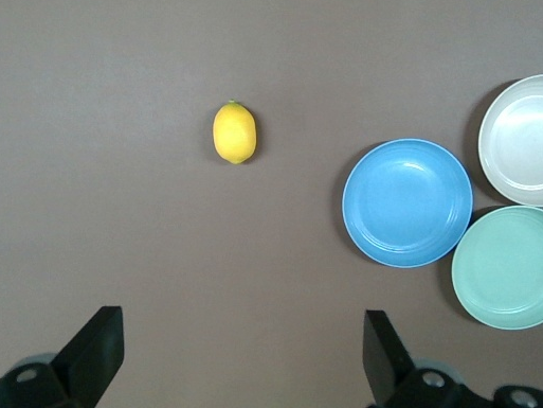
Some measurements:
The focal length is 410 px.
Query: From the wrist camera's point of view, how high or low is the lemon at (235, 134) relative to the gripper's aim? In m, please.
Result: 0.083 meters up
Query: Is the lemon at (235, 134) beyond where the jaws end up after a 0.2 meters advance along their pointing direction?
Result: yes
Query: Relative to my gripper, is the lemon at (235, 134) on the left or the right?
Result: left
